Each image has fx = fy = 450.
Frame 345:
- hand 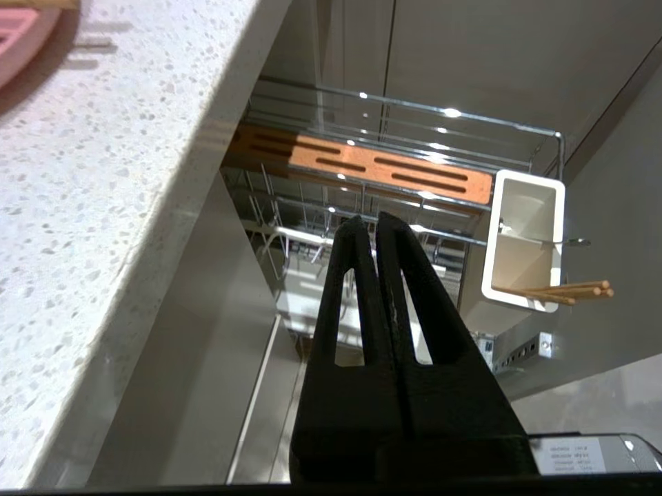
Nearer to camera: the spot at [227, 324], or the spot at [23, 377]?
The spot at [23, 377].
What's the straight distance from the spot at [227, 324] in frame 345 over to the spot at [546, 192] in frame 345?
38.4 cm.
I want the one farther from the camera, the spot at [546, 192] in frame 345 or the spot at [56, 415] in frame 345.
The spot at [546, 192] in frame 345.
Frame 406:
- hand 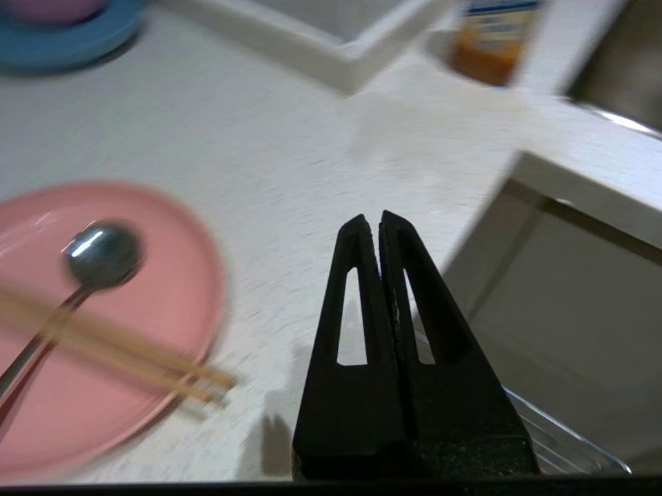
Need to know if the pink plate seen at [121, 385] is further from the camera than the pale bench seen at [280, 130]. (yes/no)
No.
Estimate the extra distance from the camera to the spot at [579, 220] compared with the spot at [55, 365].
18.3 cm.
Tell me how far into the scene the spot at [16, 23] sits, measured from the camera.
47.0 cm.
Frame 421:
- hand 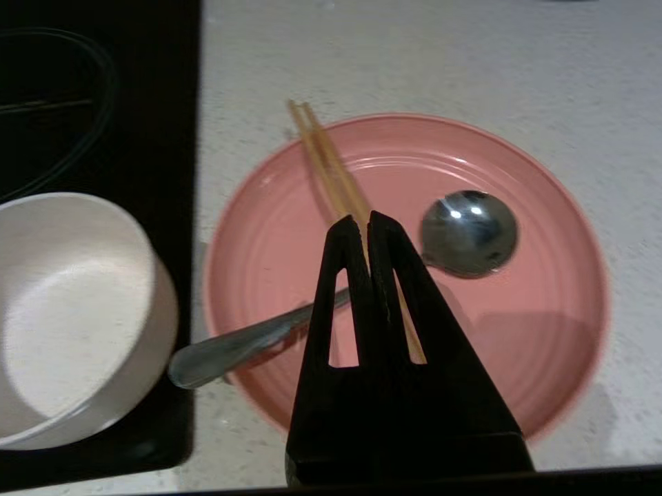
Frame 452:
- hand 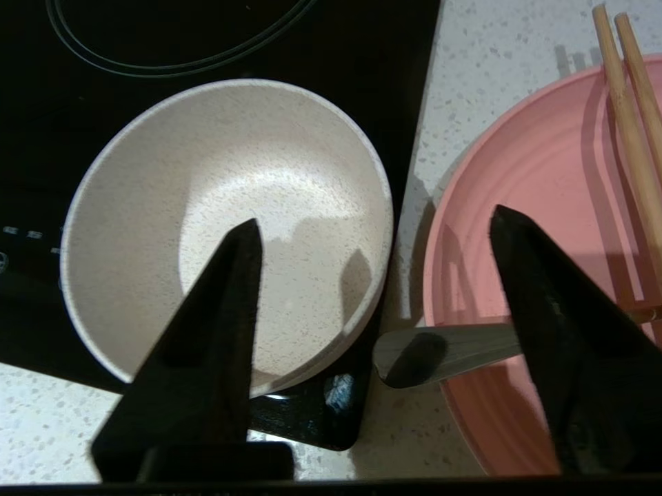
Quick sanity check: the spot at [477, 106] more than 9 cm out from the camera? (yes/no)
Yes.
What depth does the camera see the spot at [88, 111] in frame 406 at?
42.8 cm.
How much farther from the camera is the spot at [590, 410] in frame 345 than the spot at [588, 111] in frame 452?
74.3 cm.
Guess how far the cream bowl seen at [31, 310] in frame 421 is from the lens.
24.5 cm.
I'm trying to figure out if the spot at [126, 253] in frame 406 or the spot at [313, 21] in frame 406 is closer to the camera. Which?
The spot at [126, 253] in frame 406.
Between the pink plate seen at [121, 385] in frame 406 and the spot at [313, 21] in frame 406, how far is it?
36.1 cm.
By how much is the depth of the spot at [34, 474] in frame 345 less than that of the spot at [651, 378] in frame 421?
6.9 cm.
